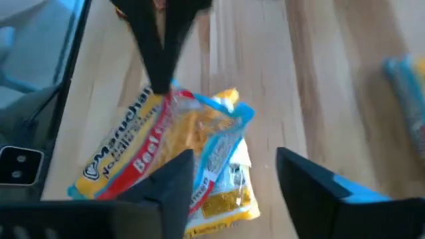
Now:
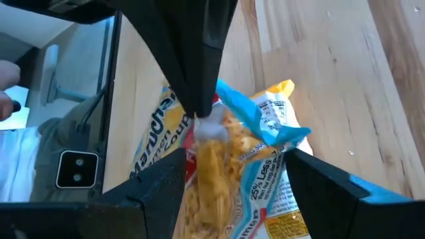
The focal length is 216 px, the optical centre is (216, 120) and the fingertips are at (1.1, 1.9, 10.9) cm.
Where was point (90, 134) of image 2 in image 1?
[37, 131]
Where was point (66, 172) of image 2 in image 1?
[4, 168]
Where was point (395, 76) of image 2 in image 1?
[303, 107]
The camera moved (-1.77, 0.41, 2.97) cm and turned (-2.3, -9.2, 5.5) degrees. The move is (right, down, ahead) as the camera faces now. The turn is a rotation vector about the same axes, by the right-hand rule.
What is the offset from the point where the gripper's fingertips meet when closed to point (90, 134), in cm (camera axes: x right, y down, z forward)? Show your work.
Same point in image 1: (37, 131)
Lens distortion: small
Corrected for the turn = (37, 131) rotated by (2.3, 9.2, -5.5) degrees = (91, 135)
Shift in x = 91 - 90 = 1 px, too small to triangulate
Estimated depth: about 28.5 cm
Right of the camera: about -16.8 cm
Down from the camera: about 1.9 cm
From the fingertips = (right, down, depth) - fingertips = (-16.8, 1.9, 28.5) - (1.1, 1.9, 10.9) = (-17.9, 0.0, 17.6) cm
Between the fingers? no
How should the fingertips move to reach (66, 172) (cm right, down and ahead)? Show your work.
Same point in image 1: (4, 168)
Lens distortion: small
Corrected for the turn = (4, 168) rotated by (2.3, 9.2, -5.5) degrees = (69, 169)
Shift in x = 69 - 66 = 3 px, too small to triangulate
Estimated depth: about 24.7 cm
Right of the camera: about -17.4 cm
Down from the camera: about 6.0 cm
From the fingertips = (right, down, depth) - fingertips = (-17.4, 6.0, 24.7) - (1.1, 1.9, 10.9) = (-18.5, 4.1, 13.8) cm
Between the fingers? no
